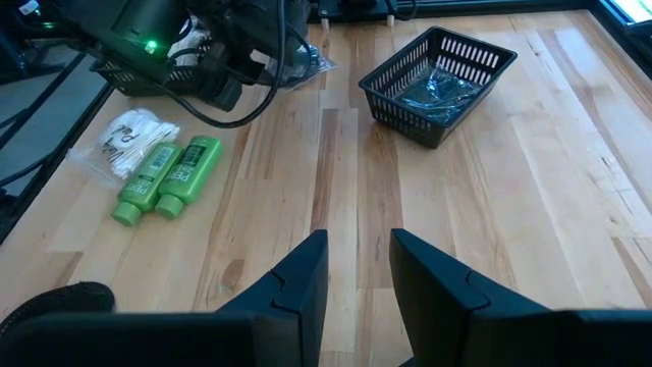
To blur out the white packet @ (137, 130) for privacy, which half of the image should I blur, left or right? Left
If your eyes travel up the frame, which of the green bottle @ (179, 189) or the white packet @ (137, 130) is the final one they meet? The white packet
